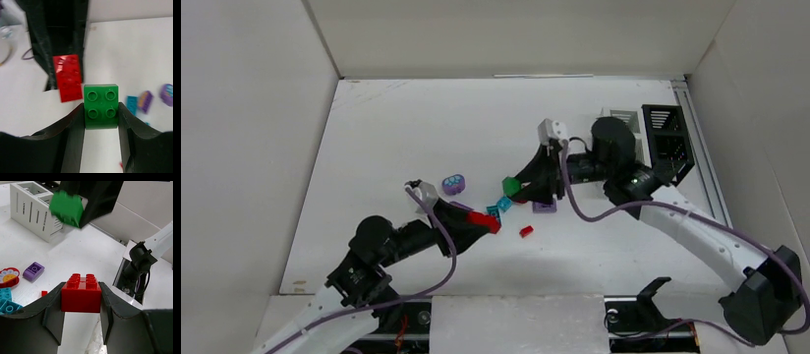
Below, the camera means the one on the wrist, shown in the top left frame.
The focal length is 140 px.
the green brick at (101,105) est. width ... 0.031 meters
